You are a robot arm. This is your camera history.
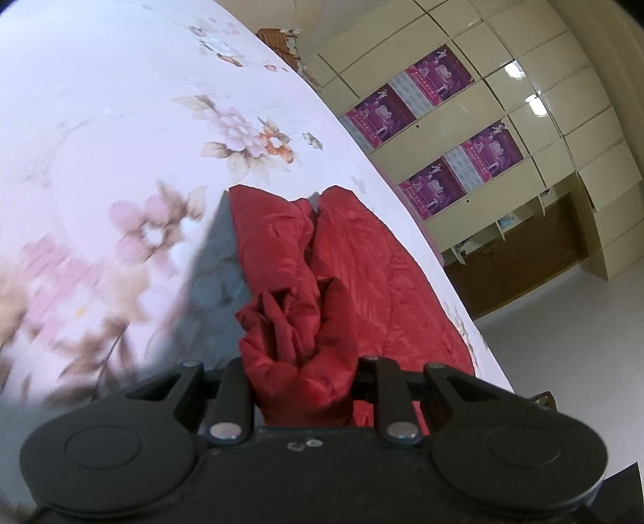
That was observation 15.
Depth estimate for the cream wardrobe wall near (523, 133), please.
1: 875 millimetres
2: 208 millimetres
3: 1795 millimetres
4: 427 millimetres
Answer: 3
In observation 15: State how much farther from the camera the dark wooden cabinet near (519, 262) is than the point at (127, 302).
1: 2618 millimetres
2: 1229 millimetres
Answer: 1
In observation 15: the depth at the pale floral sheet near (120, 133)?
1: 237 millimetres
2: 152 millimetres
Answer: 2
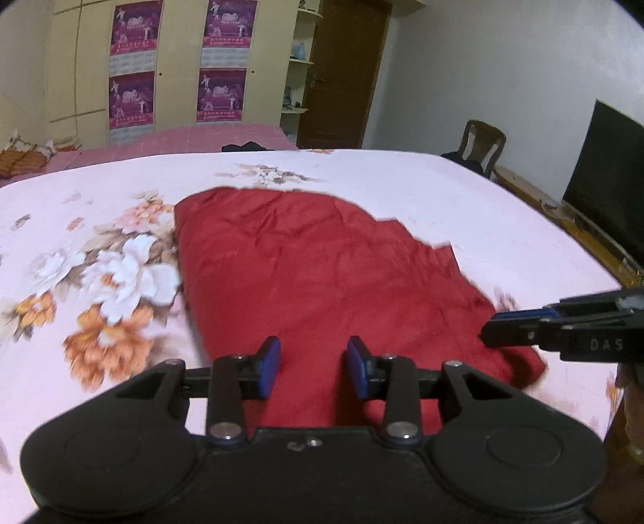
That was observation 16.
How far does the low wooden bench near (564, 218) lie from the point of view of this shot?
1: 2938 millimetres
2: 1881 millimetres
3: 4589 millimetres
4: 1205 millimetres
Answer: 4
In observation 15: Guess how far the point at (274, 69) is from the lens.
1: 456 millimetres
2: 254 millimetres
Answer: 1
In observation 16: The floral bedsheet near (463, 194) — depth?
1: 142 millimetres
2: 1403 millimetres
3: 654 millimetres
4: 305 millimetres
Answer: 3
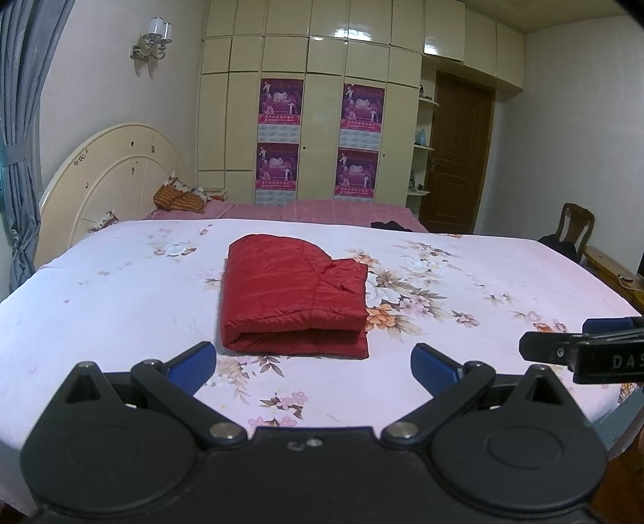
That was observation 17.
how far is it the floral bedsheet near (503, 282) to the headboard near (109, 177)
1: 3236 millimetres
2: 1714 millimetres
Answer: 2
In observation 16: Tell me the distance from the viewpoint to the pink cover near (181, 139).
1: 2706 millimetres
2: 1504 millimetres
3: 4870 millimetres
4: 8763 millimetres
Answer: 2
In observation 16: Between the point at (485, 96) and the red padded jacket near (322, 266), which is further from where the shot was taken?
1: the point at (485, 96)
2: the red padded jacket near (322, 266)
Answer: 1
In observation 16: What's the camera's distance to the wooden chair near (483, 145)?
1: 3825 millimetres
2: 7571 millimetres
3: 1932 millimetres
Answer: 3
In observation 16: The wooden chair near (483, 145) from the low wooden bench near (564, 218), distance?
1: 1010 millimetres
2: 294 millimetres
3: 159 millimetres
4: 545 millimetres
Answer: 1
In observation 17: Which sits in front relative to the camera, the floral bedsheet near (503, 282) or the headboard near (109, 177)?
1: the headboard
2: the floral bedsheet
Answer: 2
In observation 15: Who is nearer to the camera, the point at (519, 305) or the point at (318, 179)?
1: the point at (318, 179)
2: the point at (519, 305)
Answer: 1
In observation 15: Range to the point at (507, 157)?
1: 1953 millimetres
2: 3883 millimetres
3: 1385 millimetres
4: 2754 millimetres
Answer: 1
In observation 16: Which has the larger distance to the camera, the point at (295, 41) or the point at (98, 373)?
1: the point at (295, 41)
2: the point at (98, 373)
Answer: 1
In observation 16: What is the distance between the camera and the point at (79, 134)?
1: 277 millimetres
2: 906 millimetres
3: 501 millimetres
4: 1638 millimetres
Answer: 4
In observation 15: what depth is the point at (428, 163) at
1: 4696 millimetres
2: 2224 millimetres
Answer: 2
